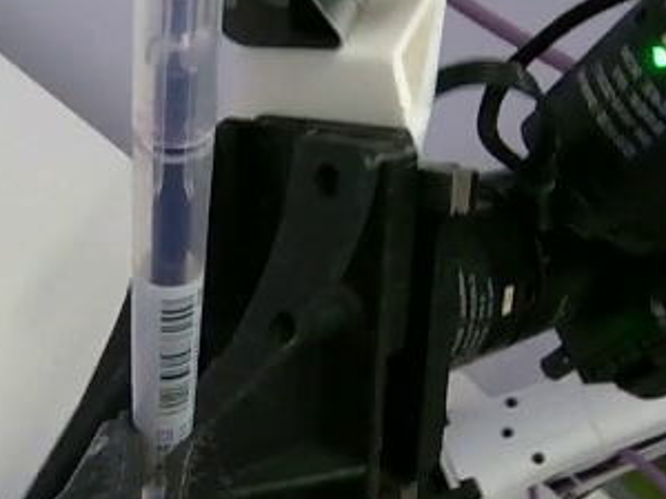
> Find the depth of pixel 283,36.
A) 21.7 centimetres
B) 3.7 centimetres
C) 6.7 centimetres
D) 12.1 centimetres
A
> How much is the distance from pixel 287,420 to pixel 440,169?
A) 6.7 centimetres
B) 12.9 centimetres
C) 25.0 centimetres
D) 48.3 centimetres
A
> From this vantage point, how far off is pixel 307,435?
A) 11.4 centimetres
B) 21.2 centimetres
B
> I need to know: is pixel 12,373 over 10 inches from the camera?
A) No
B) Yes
B
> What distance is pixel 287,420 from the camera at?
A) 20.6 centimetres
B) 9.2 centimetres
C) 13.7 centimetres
A
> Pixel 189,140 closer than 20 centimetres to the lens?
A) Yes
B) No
A
